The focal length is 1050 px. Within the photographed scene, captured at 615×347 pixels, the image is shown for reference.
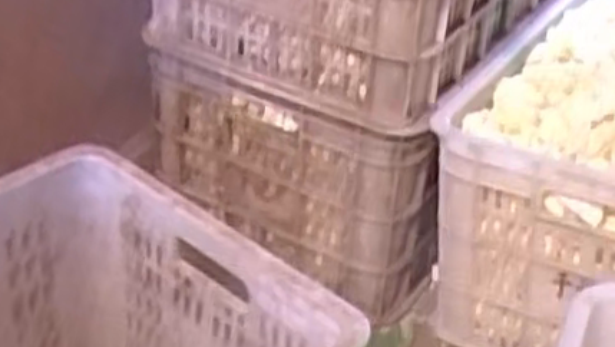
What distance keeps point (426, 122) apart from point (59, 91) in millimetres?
578

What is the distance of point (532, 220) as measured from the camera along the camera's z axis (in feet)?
3.494

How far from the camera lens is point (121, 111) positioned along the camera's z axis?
1.346 m

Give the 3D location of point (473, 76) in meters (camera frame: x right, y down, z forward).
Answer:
(0.190, -0.110, 1.189)

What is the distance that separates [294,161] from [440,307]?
0.238 meters

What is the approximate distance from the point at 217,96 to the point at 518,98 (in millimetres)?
343

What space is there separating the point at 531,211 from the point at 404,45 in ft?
0.690

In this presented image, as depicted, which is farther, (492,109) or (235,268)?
(492,109)

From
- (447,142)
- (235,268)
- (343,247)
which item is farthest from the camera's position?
(343,247)

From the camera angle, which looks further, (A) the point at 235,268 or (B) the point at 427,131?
(B) the point at 427,131

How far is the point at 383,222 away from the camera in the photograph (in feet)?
3.860

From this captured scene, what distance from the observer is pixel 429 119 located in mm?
1070

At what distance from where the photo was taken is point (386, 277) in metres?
1.214

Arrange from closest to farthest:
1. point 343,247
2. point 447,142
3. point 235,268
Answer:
point 235,268, point 447,142, point 343,247

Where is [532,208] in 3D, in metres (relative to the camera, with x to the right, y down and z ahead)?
(0.227, 0.035, 1.056)

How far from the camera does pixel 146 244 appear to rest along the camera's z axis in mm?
1007

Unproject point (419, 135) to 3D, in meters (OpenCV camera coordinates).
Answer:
(0.117, -0.040, 1.093)

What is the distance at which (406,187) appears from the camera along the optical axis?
3.776ft

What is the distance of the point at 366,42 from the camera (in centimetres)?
107.3

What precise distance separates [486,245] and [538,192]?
4.49 inches

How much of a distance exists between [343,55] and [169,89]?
0.876 ft

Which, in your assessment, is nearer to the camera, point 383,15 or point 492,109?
point 383,15

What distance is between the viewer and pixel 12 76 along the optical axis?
1435 mm
